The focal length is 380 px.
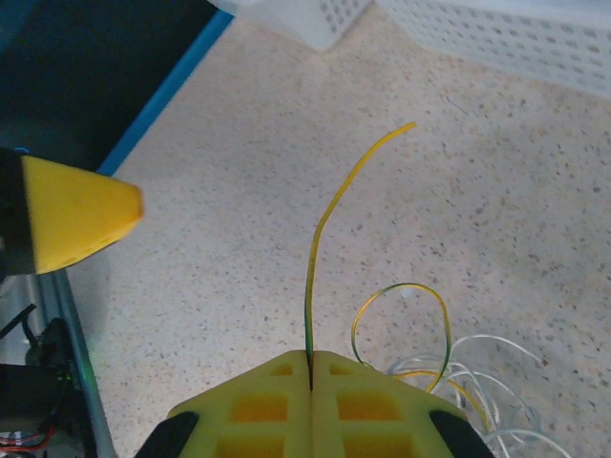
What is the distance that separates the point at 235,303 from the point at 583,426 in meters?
0.247

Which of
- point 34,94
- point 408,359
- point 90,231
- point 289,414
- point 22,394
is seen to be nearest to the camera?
point 289,414

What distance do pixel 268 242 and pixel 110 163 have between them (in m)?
0.395

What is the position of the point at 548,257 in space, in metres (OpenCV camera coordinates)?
(0.139, 0.014, 0.213)

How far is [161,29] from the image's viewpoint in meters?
0.553

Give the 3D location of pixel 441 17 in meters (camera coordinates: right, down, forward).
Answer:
(0.085, -0.136, 0.235)

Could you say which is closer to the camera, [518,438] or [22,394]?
[518,438]

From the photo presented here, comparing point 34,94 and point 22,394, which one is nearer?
point 22,394

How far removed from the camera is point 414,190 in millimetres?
274

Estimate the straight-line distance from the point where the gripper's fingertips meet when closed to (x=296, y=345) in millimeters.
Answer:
192

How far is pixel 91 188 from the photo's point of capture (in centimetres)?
17.3

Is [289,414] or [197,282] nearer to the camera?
[289,414]

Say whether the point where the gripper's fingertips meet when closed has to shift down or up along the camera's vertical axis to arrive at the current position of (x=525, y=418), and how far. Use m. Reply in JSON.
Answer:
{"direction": "down", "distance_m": 0.061}

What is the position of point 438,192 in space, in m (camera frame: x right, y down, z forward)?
(0.093, -0.029, 0.264)

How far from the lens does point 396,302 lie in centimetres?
25.0

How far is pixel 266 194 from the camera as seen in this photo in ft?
1.170

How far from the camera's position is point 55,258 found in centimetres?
17.5

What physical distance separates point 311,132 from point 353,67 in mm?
75

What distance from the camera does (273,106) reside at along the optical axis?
1.321 ft

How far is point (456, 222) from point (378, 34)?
21.5 cm

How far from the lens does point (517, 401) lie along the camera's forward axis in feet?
0.641

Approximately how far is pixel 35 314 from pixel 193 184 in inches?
11.98

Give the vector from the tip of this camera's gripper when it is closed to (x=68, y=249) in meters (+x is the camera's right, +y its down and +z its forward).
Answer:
(-0.114, -0.027, 0.081)

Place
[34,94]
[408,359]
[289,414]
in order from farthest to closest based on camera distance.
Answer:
1. [34,94]
2. [408,359]
3. [289,414]

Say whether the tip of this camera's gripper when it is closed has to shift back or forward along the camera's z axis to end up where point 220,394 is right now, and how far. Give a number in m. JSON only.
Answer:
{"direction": "back", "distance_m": 0.022}

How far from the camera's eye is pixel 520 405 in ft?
0.636

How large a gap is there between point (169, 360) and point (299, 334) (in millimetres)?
142
